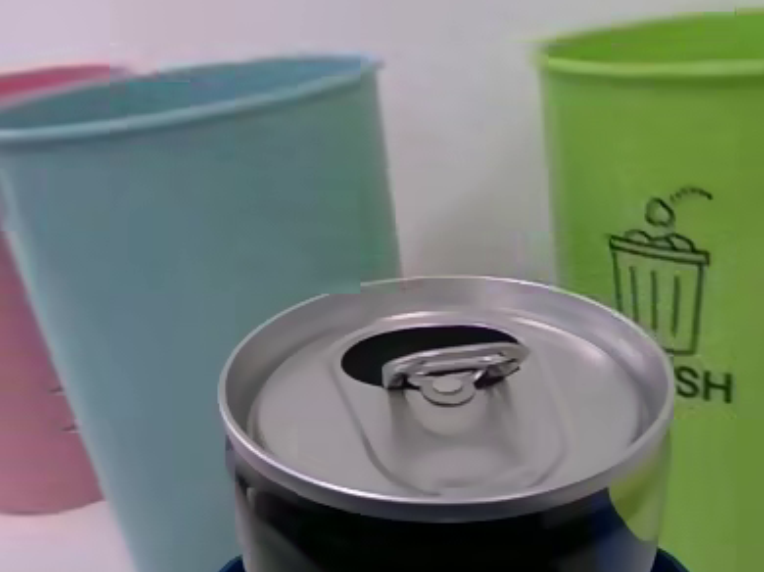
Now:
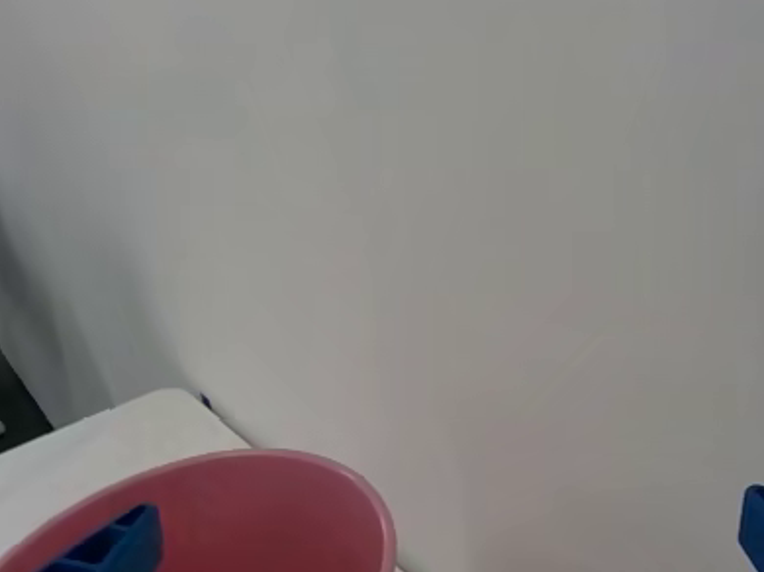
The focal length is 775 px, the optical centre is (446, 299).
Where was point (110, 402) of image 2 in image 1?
out of view
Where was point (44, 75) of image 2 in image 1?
out of view
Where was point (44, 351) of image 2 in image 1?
out of view
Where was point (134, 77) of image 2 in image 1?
out of view
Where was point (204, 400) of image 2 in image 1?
out of view
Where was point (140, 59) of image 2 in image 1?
out of view
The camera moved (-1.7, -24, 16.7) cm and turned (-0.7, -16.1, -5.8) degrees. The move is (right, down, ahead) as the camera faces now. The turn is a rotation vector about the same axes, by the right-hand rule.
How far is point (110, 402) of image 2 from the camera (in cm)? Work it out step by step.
In image 1: out of view, so can't triangulate
Depth by eye ≈ 120.2 cm
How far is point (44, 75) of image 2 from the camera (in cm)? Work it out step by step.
In image 1: out of view, so can't triangulate
Depth by eye ≈ 85.7 cm
